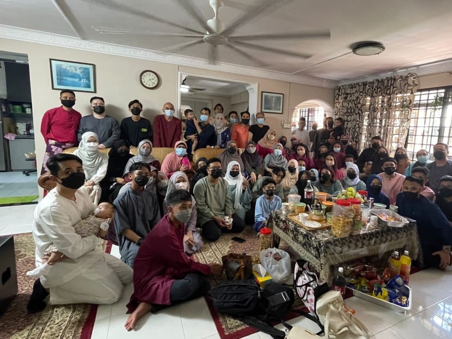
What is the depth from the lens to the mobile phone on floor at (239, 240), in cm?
285.4
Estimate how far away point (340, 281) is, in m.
1.74
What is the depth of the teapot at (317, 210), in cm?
204.3
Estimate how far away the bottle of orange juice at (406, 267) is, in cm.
191.9
